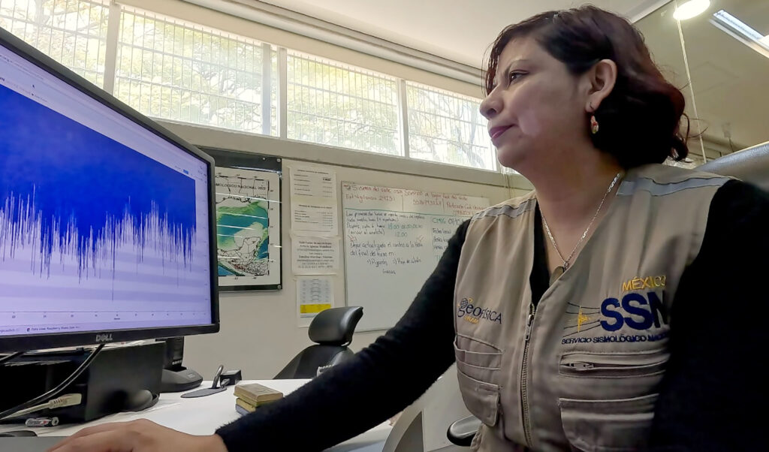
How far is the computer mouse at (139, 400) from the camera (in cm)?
78.9
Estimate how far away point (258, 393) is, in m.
0.71
